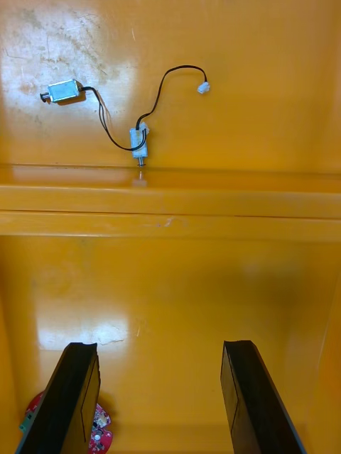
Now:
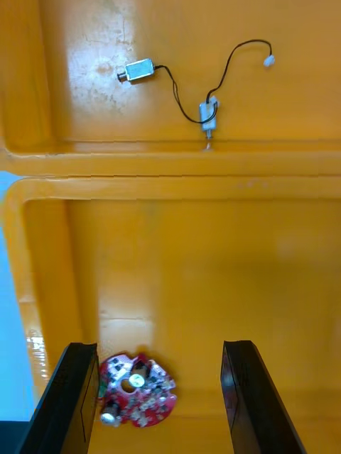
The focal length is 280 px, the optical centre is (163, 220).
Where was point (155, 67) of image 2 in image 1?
[81, 89]
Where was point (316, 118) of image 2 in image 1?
[255, 148]
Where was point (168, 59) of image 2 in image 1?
[96, 81]
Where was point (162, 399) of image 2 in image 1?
[97, 436]
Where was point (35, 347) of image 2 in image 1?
out of view
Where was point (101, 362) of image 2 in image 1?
[34, 395]
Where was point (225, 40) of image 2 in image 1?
[157, 63]
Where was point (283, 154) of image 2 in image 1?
[202, 192]
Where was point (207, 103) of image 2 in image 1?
[137, 129]
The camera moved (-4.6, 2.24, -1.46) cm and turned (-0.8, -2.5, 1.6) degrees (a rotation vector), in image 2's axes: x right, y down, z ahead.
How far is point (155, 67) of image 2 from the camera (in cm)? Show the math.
Same point in image 1: (81, 89)
Lens distortion: small
Without the rotation = (81, 89) rotated by (0.8, 2.5, -1.6) degrees = (90, 88)
Disparity in x = 90 − 155 = -65 px
Pixels from centre = 90 − 163 = -73 px
Depth = (focal length × move right − pixels from centre × move ahead) ÷ disparity = (280 × (-4.6) − (-73) × (-1.46)) ÷ (-65) = (-1288 − 106.58) ÷ (-65) = -1394.58 ÷ (-65) = 21.5 cm
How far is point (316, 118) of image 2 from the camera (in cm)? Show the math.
Same point in image 1: (255, 148)
Lens distortion: small
Without the rotation = (255, 148) rotated by (0.8, 2.5, -1.6) degrees = (267, 140)
Disparity in x = 267 − 316 = -49 px
Pixels from centre = 267 − 163 = 104 px
Depth = (focal length × move right − pixels from centre × move ahead) ÷ disparity = (280 × (-4.6) − 104 × (-1.46)) ÷ (-49) = (-1288 − (-151.84)) ÷ (-49) = -1136.16 ÷ (-49) = 23.2 cm
